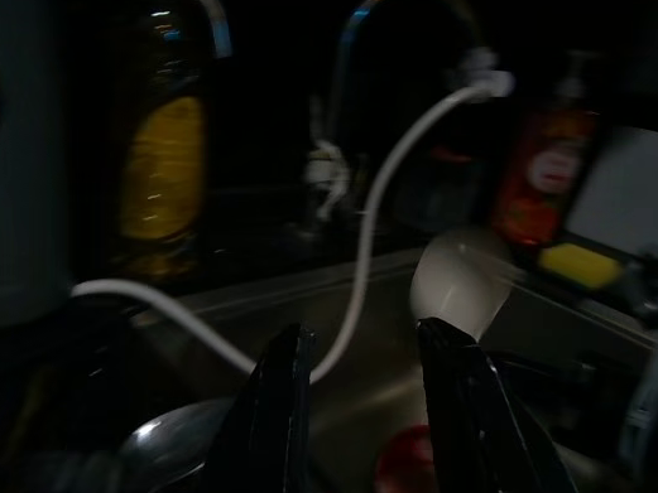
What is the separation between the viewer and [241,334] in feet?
1.673

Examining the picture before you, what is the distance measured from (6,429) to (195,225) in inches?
10.55

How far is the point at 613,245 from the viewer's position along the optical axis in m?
0.763

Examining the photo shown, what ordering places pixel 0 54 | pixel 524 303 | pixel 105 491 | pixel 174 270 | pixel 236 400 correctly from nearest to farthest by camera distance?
1. pixel 236 400
2. pixel 105 491
3. pixel 0 54
4. pixel 174 270
5. pixel 524 303

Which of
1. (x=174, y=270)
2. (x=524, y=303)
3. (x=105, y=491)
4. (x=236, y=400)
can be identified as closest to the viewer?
(x=236, y=400)

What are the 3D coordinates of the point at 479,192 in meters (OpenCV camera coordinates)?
(0.234, -0.084, 0.805)

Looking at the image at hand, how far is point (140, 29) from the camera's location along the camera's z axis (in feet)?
1.305

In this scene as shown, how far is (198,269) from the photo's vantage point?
0.506 m

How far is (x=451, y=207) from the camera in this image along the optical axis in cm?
77.3

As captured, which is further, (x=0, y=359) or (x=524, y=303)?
(x=524, y=303)

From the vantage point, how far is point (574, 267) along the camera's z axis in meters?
0.656

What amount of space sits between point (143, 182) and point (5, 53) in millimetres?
173

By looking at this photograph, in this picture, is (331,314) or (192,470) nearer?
(192,470)

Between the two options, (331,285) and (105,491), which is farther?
(331,285)

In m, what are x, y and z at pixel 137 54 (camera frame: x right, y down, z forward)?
(-0.153, -0.153, 0.405)

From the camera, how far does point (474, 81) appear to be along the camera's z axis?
57.3 centimetres

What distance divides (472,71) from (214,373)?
423mm

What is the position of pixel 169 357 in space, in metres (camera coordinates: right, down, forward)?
(-0.136, 0.095, 0.425)

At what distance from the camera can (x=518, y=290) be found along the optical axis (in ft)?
2.312

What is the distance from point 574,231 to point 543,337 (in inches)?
8.12

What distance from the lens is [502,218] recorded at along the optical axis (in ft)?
2.515

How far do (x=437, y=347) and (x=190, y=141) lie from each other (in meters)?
0.412

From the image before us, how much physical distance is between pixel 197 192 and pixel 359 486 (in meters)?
0.367
